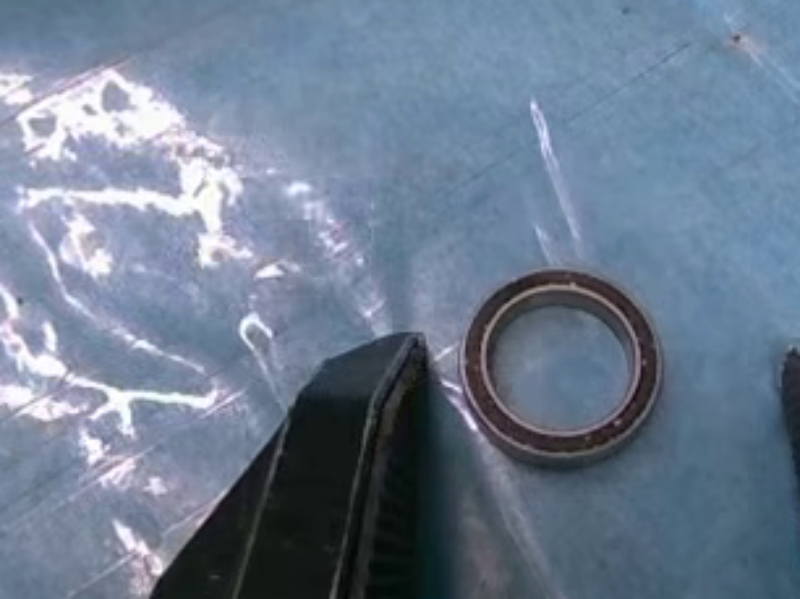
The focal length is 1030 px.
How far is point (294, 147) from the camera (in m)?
0.12
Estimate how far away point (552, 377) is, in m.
0.11
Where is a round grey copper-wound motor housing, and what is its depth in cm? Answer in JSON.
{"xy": [545, 289], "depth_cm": 10.9}
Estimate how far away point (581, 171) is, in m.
0.12
